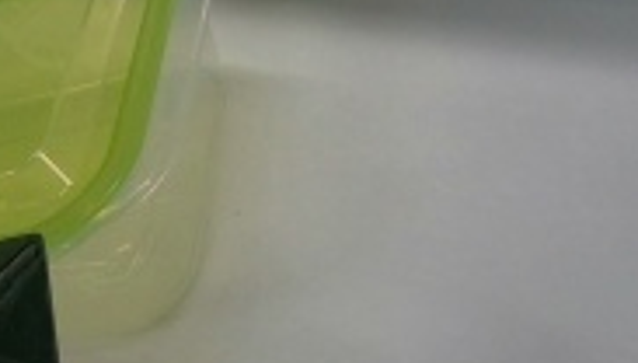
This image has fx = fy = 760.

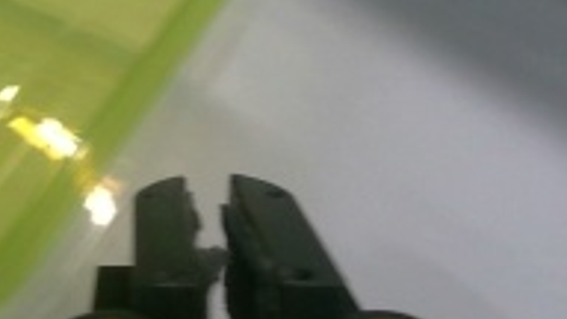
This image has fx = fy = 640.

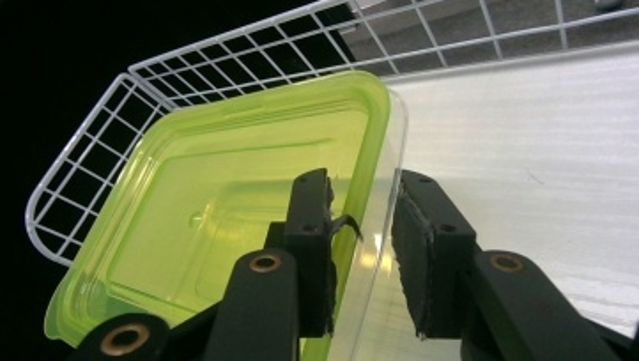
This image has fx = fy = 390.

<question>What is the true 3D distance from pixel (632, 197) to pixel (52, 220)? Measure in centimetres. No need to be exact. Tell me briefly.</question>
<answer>Somewhere around 127 centimeters.</answer>
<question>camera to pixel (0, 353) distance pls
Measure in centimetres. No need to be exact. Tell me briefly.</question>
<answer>It's roughly 100 centimeters from the lens.</answer>
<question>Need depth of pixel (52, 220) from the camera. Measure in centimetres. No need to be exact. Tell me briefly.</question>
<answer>Approximately 107 centimeters.</answer>
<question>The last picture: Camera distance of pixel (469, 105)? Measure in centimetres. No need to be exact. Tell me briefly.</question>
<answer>16 centimeters.</answer>
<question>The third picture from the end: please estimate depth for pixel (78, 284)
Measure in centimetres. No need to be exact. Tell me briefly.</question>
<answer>Pixel (78, 284) sits about 19 centimeters away.</answer>
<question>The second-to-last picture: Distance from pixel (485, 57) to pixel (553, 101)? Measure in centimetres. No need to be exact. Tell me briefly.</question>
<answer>I get 2 centimeters.</answer>
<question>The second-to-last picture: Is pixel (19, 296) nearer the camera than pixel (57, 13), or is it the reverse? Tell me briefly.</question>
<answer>Pixel (19, 296) is nearer.</answer>
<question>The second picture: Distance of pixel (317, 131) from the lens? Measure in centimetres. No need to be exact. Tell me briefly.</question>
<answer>The camera is 17 centimeters from pixel (317, 131).</answer>
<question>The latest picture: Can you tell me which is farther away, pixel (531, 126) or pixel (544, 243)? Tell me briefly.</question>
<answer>pixel (531, 126)</answer>
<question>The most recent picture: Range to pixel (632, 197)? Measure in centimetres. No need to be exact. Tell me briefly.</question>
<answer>Depth: 11 centimeters.</answer>
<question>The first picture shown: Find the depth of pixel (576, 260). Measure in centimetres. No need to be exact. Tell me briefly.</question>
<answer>Approximately 15 centimeters.</answer>
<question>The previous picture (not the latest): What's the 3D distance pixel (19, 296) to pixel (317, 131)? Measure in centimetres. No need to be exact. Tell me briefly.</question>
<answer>Estimated: 8 centimeters.</answer>
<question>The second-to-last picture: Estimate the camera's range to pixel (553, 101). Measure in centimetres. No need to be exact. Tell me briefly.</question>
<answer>It's 18 centimeters away.</answer>
